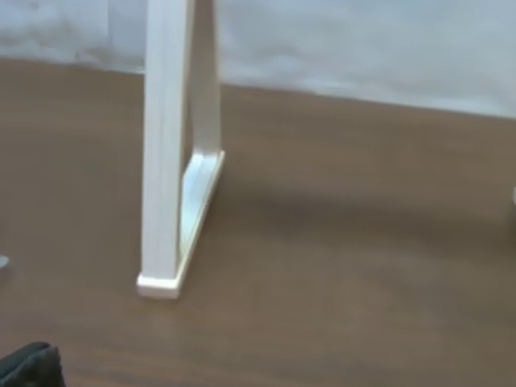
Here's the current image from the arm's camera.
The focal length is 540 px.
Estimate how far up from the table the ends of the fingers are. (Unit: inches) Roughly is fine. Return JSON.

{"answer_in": 7}

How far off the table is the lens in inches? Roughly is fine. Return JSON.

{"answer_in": 10}

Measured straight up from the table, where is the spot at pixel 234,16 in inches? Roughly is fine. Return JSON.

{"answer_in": 3}

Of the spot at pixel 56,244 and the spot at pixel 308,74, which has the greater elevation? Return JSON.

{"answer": "spot at pixel 308,74"}

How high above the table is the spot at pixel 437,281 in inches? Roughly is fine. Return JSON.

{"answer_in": 0}

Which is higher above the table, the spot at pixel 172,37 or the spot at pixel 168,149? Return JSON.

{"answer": "spot at pixel 172,37"}

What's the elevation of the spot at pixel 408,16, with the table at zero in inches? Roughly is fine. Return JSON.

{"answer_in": 4}

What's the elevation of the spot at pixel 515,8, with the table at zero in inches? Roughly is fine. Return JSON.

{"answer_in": 5}

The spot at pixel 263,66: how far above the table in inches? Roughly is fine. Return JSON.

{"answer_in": 1}

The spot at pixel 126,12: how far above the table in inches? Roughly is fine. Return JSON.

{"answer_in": 3}

